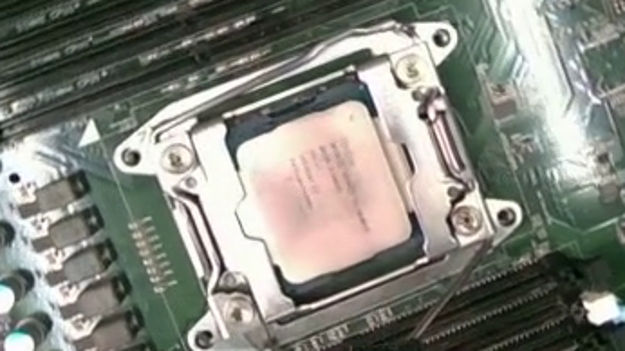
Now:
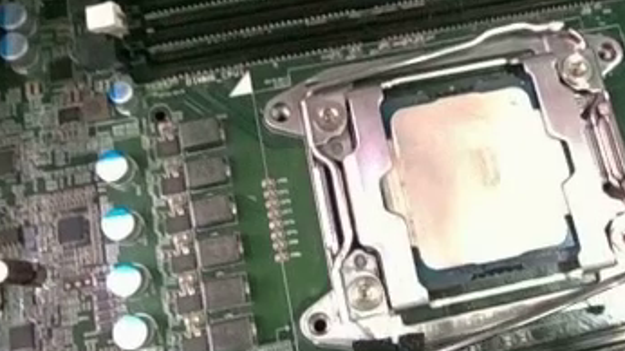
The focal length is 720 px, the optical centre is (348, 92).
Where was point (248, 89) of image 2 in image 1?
[95, 136]
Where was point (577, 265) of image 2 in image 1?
[423, 254]
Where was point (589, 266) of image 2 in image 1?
[434, 254]
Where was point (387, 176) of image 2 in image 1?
[241, 205]
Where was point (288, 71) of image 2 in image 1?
[131, 111]
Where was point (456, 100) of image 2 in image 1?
[296, 122]
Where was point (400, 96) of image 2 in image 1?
[244, 123]
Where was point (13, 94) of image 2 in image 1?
out of view
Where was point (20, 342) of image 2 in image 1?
out of view
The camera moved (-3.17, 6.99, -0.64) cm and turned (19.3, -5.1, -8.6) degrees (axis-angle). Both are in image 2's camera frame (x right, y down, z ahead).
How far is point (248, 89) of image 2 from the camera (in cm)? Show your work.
Match in image 1: (95, 136)
Lens distortion: small
With the camera's turn undone = (95, 136) rotated by (-19.3, 5.1, 8.6) degrees = (127, 352)
Shift in y = 352 - 89 = 263 px
Pixels from centre = 352 - 92 = 260 px
Depth = (focal length × move down - pixels from centre × move ahead) / shift = (720 × 6.99 - 260 × (-0.64)) / 263 = (5032.8 - (-166.4)) / 263 = 5199.2 / 263 = 19.8 cm
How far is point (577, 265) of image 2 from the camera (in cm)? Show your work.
Match in image 1: (423, 254)
Lens distortion: small
With the camera's turn undone = (423, 254) rotated by (-19.3, 5.1, 8.6) degrees = (456, 562)
Shift in y = 562 - 265 = 297 px
Pixels from centre = 562 - 92 = 470 px
Depth = (focal length × move down - pixels from centre × move ahead) / shift = (720 × 6.99 - 470 × (-0.64)) / 297 = (5032.8 - (-300.8)) / 297 = 5333.6 / 297 = 18.0 cm
